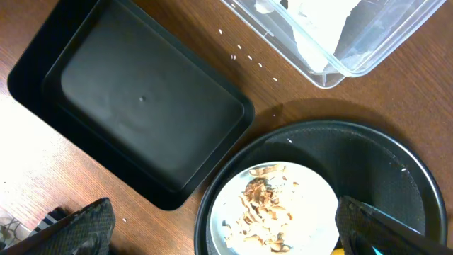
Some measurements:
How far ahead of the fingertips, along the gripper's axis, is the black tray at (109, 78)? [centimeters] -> About 24.9 cm
